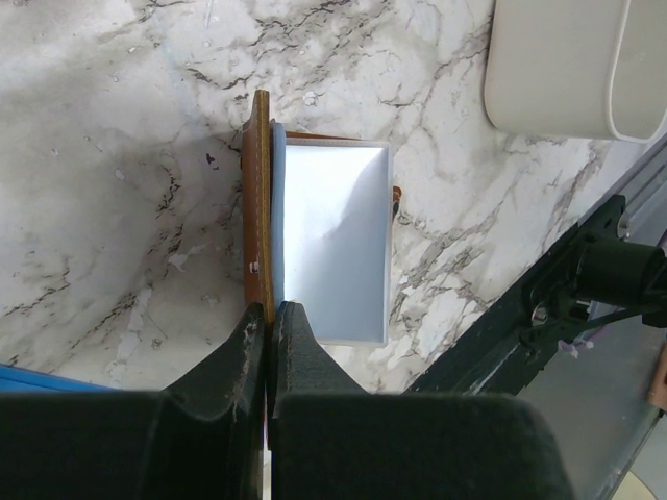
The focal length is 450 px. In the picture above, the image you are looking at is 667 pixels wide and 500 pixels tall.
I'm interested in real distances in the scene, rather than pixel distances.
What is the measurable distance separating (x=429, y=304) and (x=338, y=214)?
0.507 ft

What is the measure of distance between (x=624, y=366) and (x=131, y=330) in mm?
703

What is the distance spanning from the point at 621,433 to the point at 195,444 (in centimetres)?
88.3

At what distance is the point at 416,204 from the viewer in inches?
11.54

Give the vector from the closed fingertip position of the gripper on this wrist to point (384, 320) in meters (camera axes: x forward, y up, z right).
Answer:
(0.056, -0.011, 0.041)

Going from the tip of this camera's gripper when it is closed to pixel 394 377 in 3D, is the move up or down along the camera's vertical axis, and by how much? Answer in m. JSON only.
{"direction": "down", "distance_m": 0.068}

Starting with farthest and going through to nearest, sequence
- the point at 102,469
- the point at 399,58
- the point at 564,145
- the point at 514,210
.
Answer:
the point at 564,145, the point at 514,210, the point at 399,58, the point at 102,469

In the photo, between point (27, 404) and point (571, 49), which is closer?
point (27, 404)

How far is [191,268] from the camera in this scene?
0.649ft

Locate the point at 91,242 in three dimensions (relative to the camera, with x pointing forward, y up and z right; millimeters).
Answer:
(168, 3, -94)

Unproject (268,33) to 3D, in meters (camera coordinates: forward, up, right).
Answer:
(0.200, 0.096, -0.029)

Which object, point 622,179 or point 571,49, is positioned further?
point 622,179

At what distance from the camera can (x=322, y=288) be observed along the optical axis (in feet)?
0.650

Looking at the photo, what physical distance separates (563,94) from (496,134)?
0.066 meters

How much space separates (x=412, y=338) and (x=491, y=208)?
11.8 cm

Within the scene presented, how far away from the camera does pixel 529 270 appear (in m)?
0.418

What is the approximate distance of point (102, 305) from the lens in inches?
6.91

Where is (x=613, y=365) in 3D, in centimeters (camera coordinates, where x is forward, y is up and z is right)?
(62.9, -15.5, 37.5)

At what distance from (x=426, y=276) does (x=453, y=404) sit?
0.288 meters

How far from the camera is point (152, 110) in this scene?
17.3cm

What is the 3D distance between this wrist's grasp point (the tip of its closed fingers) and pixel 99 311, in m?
0.081

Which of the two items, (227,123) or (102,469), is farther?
(227,123)

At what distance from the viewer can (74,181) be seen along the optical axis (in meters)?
0.160

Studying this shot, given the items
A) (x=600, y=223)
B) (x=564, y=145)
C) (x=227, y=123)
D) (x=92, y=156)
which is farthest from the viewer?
(x=600, y=223)

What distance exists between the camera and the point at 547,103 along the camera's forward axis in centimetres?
28.2

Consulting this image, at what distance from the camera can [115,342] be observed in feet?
0.597

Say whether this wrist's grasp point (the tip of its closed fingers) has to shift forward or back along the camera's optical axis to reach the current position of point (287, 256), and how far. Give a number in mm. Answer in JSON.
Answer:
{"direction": "forward", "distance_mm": 45}
